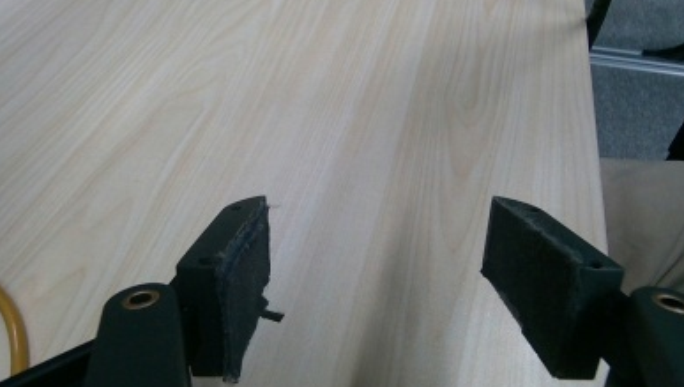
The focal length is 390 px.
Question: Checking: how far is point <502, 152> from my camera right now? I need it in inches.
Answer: 8.2 in

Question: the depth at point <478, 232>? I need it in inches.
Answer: 7.2 in

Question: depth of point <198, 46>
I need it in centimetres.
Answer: 27.8 cm

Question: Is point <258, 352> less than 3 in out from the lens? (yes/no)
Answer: no

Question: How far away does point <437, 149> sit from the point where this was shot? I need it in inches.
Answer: 8.3 in

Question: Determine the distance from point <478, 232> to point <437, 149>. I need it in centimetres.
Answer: 5.4 cm

